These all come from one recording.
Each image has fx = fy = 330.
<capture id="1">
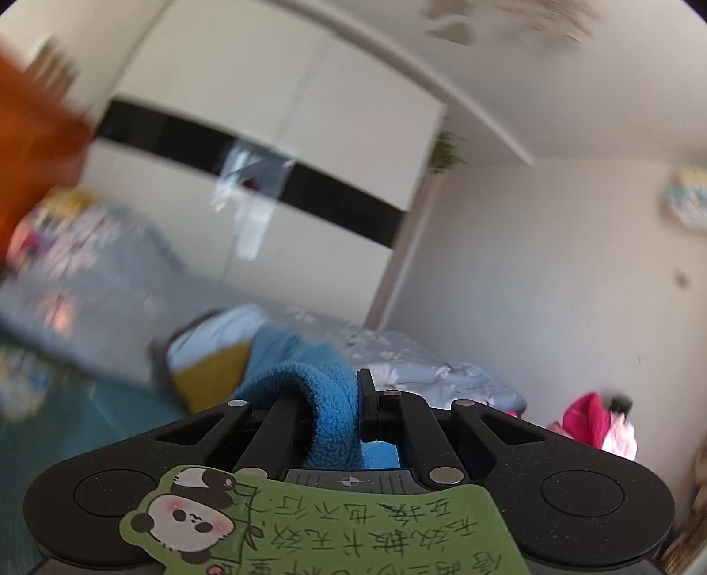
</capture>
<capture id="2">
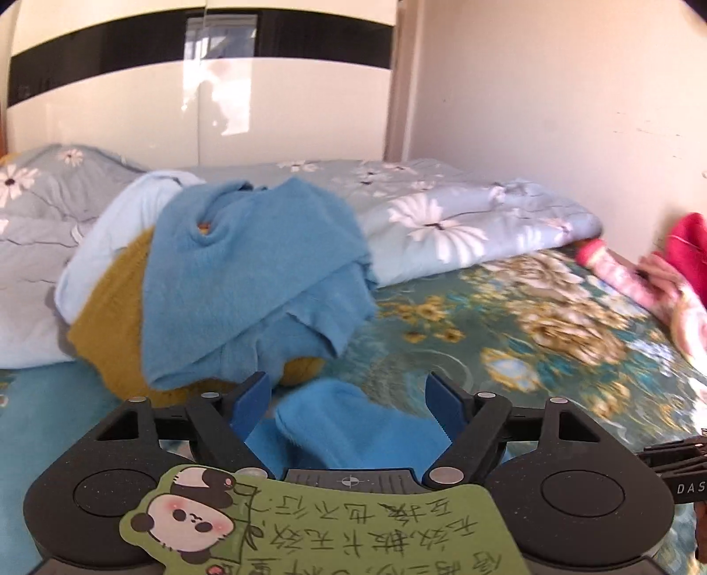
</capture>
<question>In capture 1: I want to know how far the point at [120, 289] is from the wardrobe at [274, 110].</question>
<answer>They're about 145.4 cm apart.</answer>
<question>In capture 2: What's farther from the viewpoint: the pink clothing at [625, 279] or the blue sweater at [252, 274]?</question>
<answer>The farther one is the pink clothing.</answer>
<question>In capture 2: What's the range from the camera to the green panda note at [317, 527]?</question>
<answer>Approximately 4.6 cm.</answer>
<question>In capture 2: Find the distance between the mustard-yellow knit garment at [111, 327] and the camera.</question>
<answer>About 27.2 cm from the camera.</answer>
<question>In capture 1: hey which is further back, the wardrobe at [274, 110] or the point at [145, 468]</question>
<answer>The wardrobe at [274, 110] sits farther back.</answer>
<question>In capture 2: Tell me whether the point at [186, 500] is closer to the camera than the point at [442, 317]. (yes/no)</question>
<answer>Yes</answer>
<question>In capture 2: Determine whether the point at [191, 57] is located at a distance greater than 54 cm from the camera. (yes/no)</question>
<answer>Yes</answer>
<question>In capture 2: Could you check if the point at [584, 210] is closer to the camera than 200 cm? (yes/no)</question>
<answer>Yes</answer>
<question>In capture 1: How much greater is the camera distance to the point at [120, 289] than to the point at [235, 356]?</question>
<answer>by 18.9 cm</answer>
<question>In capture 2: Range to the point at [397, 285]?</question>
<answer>I'd estimate 55.0 cm.</answer>
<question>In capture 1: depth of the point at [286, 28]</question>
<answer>153.0 cm, roughly.</answer>
